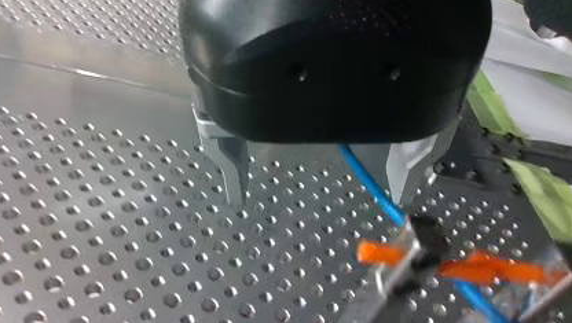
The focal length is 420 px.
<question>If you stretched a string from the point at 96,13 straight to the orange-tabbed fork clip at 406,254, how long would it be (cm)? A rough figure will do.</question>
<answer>47</answer>
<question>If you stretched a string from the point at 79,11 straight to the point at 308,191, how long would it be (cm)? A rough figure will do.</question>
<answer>32</answer>
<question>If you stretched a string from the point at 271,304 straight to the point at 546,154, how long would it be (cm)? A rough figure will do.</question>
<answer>36</answer>
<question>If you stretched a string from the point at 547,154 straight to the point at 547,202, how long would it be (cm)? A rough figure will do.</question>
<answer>9</answer>
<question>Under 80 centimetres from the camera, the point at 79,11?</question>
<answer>yes</answer>
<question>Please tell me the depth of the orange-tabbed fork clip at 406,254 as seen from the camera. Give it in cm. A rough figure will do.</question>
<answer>6</answer>
